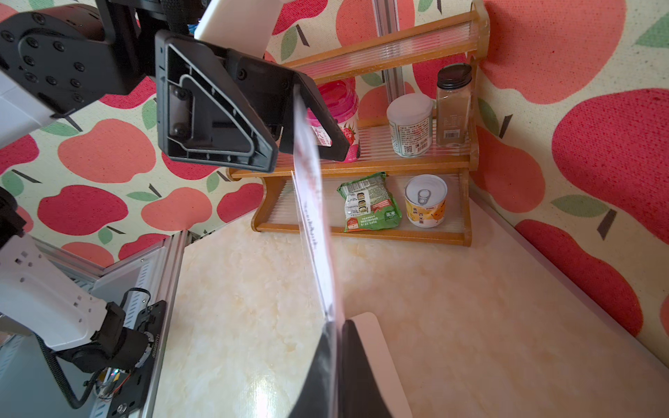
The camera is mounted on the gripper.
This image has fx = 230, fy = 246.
> Left or right of the claw is the spice bottle at (454, 77)?
With respect to the fingers, the spice bottle at (454, 77) is located on the right.
> left or right of the gripper, the white-lidded jar at (409, 109)?
To bring the tool in line with the white-lidded jar at (409, 109), nudge it right.
> How far does the white-lidded jar at (409, 109) lie from the point of view of this shot in centimetres?
The camera is separated from the white-lidded jar at (409, 109) by 35.8 cm.
